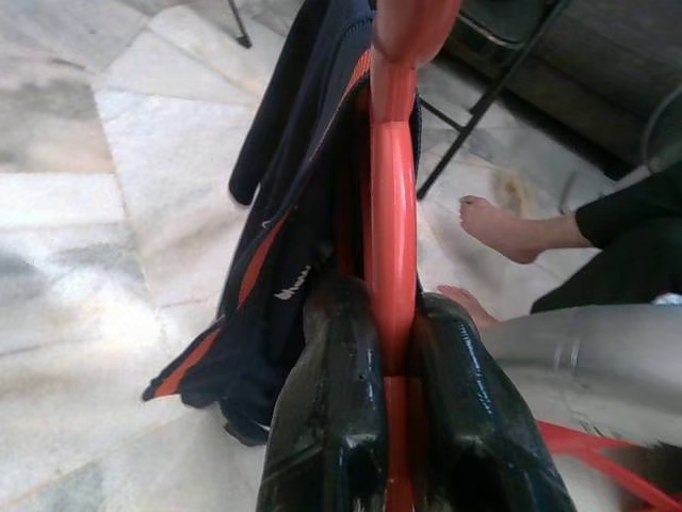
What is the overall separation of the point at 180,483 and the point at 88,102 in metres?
0.754

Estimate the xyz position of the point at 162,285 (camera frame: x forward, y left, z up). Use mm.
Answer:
(770, 326, -55)

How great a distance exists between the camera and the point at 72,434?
0.630 m

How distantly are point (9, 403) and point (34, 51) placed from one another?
71.7cm

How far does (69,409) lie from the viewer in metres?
0.641

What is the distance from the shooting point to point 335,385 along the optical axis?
6.4 centimetres

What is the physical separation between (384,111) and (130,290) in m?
0.770

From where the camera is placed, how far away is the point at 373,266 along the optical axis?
8.3 cm

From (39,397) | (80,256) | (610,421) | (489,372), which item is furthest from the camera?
(80,256)

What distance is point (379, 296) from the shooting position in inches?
3.17

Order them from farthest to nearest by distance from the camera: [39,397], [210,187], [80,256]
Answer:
1. [210,187]
2. [80,256]
3. [39,397]

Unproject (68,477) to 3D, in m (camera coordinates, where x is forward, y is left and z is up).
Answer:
(0.609, 0.392, -0.317)

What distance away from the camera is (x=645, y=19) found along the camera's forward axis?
3.074ft

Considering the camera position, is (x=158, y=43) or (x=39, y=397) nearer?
(x=39, y=397)

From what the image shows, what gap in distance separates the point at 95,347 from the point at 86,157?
37.9 centimetres

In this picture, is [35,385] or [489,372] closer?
[489,372]

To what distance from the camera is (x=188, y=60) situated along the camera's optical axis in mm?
1017

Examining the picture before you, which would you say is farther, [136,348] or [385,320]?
[136,348]

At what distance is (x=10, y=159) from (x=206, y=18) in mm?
594

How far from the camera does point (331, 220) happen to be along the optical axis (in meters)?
0.134

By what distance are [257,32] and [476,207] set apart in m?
0.747

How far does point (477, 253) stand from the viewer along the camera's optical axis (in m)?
1.042

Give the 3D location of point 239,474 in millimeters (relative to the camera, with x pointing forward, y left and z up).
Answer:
(668, 164, -343)
